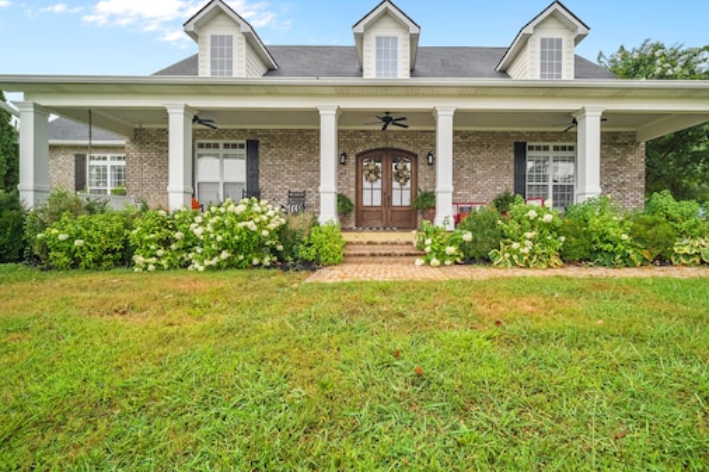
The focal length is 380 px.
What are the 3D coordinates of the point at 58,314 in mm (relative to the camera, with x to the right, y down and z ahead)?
(-2647, 705, 3770)

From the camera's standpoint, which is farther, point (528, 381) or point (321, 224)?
point (321, 224)

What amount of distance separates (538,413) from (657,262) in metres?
5.85

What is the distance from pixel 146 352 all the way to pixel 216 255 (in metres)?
3.69

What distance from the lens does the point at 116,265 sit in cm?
687

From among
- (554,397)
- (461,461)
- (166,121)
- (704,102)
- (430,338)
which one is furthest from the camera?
(166,121)

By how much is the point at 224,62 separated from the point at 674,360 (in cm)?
1050

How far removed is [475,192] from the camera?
35.4 feet

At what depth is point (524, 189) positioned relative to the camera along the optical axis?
10618mm

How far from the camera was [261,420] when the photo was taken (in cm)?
189

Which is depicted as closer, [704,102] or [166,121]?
[704,102]

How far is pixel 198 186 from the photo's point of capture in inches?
451

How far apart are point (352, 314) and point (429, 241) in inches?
134

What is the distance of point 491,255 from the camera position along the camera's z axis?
632cm

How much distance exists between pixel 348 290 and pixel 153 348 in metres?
2.08

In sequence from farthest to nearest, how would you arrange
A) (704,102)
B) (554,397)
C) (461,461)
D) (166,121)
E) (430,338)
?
(166,121), (704,102), (430,338), (554,397), (461,461)

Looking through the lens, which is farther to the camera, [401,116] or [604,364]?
[401,116]

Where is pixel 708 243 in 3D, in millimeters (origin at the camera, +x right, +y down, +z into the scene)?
(5762, 115, 5700)

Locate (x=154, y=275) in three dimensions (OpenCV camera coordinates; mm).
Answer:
(-2868, 566, 5928)

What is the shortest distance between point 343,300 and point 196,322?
4.32 ft

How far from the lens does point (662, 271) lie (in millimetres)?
5348

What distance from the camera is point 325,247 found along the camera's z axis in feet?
22.2

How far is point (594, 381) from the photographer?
202 centimetres
